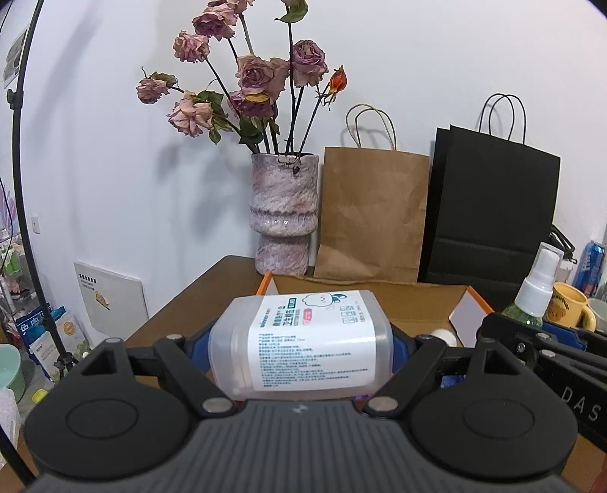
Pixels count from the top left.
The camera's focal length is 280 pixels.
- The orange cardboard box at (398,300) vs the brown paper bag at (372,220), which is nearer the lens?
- The orange cardboard box
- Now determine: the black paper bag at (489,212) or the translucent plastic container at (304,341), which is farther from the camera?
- The black paper bag
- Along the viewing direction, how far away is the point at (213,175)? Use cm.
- 63.8 centimeters
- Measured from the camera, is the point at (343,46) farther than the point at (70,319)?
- No
